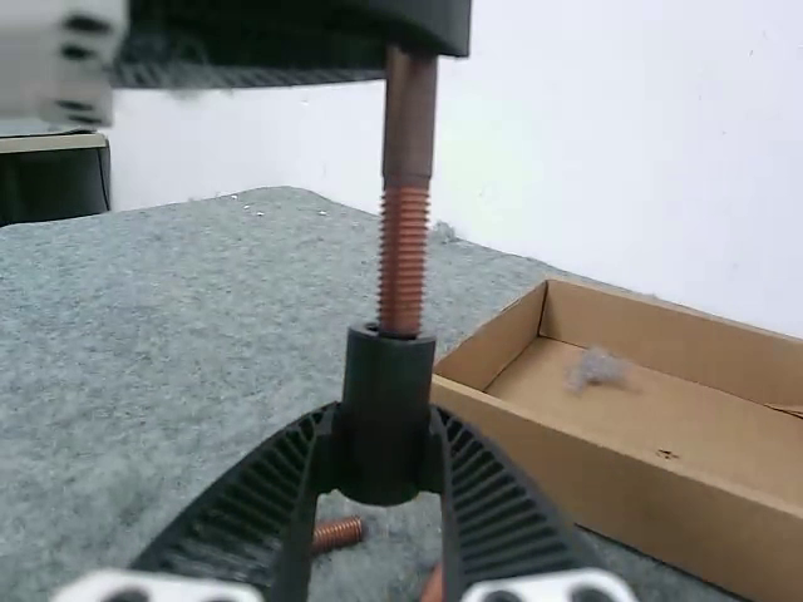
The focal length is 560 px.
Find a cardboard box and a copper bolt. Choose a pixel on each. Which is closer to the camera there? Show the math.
Cardboard box: pixel (615, 467), depth: about 19.4 cm
Copper bolt: pixel (410, 88), depth: about 9.8 cm
Depths: 9.8 < 19.4
Closer: copper bolt
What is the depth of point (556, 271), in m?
0.476
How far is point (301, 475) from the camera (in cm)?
9.7
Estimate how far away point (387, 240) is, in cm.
10.9
